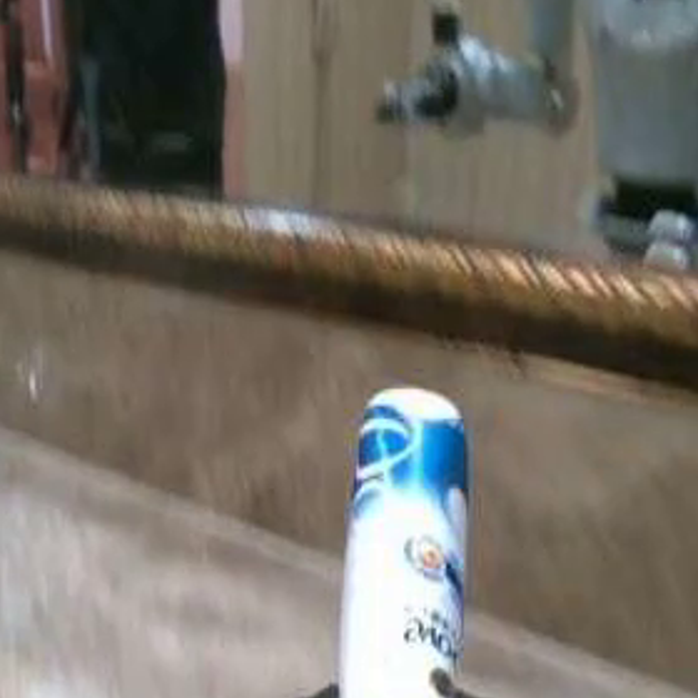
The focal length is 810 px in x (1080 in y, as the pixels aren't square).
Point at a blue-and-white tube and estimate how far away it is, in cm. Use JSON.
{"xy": [402, 621], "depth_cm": 23.0}
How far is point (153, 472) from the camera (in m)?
0.637
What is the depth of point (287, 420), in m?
0.556
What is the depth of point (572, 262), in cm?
42.8
